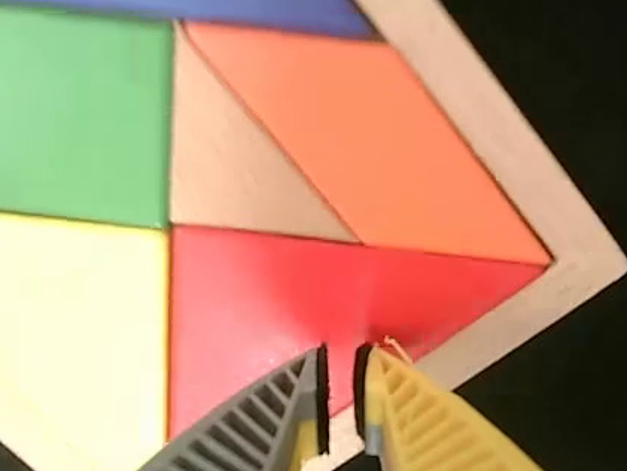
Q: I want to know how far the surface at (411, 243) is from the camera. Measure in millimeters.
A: About 125 mm
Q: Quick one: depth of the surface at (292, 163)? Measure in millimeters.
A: About 123 mm
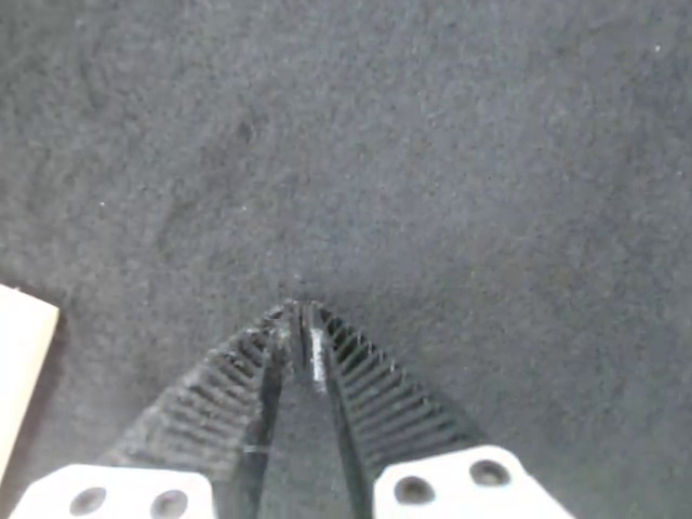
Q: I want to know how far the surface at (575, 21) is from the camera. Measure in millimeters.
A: About 120 mm
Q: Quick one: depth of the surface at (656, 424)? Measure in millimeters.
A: About 138 mm
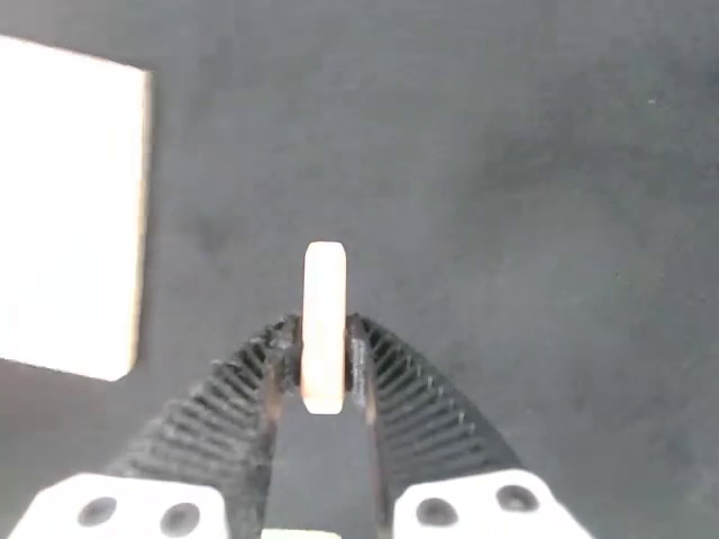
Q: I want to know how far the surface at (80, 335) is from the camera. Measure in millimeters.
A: About 204 mm
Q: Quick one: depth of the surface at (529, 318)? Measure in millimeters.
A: About 204 mm
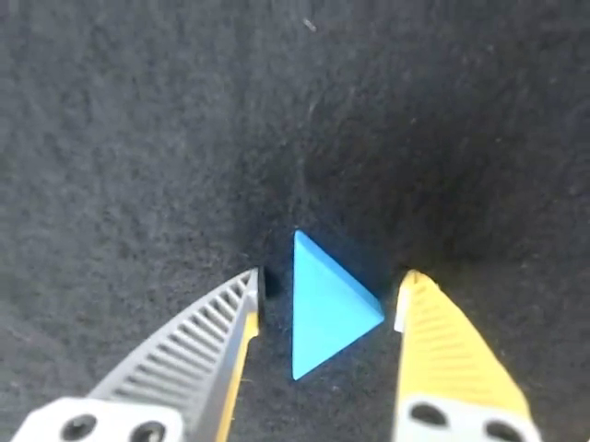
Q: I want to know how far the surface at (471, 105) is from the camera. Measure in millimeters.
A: About 88 mm
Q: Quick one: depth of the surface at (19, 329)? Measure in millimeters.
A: About 117 mm
